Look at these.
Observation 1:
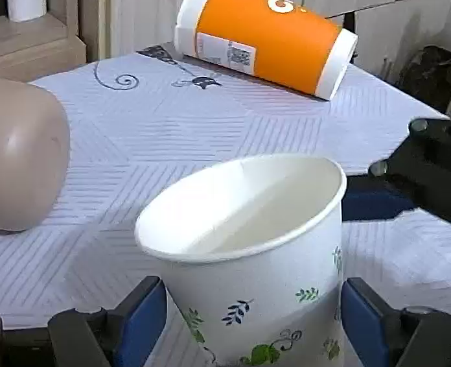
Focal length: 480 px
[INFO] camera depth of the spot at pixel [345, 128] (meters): 0.36
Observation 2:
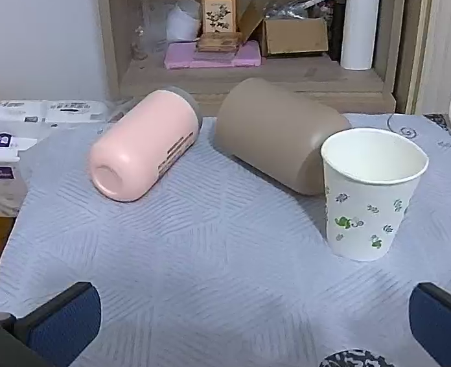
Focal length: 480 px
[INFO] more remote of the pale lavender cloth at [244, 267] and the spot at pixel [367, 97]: spot at pixel [367, 97]
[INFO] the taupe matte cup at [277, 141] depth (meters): 0.39
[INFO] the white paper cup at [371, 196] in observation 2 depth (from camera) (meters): 0.30
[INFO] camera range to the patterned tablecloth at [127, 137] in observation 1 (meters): 0.32
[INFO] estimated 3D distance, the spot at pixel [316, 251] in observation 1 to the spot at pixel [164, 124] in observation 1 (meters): 0.22
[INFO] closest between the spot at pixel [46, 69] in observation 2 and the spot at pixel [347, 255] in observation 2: spot at pixel [347, 255] in observation 2
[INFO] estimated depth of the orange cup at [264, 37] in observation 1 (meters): 0.36
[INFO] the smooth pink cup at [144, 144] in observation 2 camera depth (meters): 0.39
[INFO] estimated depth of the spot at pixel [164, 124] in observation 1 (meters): 0.33
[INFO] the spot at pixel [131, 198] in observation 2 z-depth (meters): 0.40
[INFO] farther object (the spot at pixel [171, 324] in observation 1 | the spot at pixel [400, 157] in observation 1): spot at pixel [171, 324] in observation 1
